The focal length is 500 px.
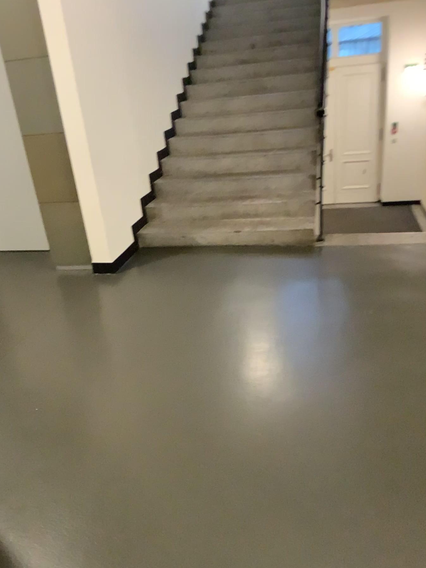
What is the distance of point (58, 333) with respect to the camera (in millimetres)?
3069

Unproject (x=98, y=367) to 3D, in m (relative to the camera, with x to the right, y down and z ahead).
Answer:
(-0.61, 0.45, 2.69)

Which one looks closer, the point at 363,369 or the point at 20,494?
the point at 20,494

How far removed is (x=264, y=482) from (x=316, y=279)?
6.00 ft

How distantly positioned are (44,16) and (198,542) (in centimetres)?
313

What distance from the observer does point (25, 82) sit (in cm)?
354

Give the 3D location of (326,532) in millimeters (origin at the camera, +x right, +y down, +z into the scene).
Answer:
(372, 818, 1659)

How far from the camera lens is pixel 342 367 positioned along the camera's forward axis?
250 cm

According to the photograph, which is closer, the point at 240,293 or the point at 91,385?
the point at 91,385

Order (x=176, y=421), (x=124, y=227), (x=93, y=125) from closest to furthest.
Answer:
1. (x=176, y=421)
2. (x=93, y=125)
3. (x=124, y=227)

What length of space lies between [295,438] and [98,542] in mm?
853

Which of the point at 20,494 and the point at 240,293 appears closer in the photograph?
the point at 20,494

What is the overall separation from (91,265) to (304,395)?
2.24m

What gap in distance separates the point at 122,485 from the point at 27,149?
111 inches

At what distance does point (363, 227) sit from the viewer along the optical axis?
4384 millimetres

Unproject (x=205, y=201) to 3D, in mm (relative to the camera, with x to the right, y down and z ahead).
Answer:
(-71, -756, 4571)

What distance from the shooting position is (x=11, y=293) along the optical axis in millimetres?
3732

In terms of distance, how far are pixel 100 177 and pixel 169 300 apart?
1.14 metres

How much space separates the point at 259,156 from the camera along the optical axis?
4.84 m

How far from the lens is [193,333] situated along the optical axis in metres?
2.93

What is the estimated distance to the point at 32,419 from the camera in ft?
7.65

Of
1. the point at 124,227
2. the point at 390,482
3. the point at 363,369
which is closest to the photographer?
the point at 390,482

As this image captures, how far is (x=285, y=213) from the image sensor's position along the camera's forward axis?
429cm
